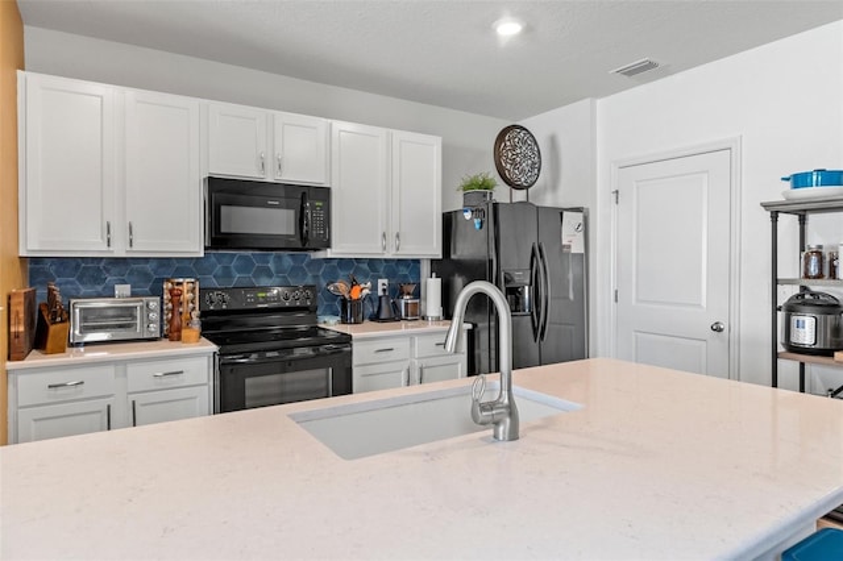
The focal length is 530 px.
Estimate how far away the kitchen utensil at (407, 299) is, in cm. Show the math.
Edges: (408, 282), (407, 320)
True size ≈ 27.7 cm
Size in the image = sqrt((408 - 407)^2 + (320 - 282)^2) = 38 px
Distance from the camera = focal length * true size / size in the image = 530 * 27.7 / 38 = 386.3 cm
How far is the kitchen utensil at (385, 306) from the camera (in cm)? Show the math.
Edges: (385, 293), (385, 321)
True size ≈ 20.4 cm
Size in the image = 321 - 293 = 28 px
Distance from the camera = focal length * true size / size in the image = 530 * 20.4 / 28 = 386.1 cm
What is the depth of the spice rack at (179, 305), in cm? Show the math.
Edges: (179, 277), (179, 341)
True size ≈ 35.7 cm
Size in the image = 341 - 277 = 64 px
Distance from the camera = focal length * true size / size in the image = 530 * 35.7 / 64 = 295.6 cm
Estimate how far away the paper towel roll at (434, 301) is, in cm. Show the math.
Edges: (434, 276), (433, 321)
True size ≈ 33.0 cm
Size in the image = sqrt((434 - 433)^2 + (321 - 276)^2) = 45 px
Distance from the camera = focal length * true size / size in the image = 530 * 33.0 / 45 = 388.7 cm
